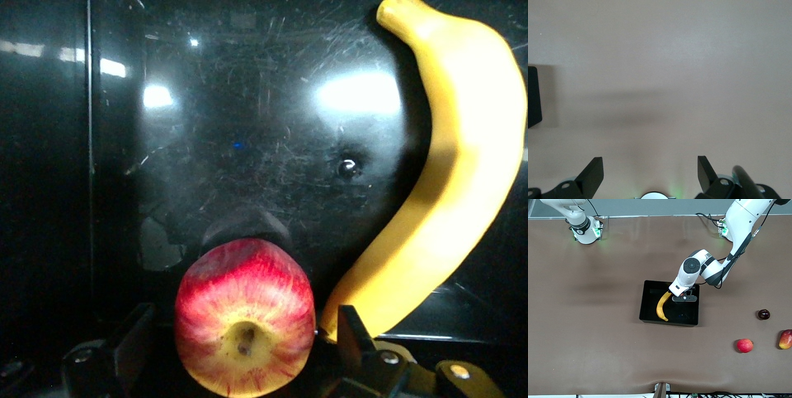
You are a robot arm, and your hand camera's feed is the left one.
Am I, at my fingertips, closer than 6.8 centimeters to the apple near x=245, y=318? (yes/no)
yes

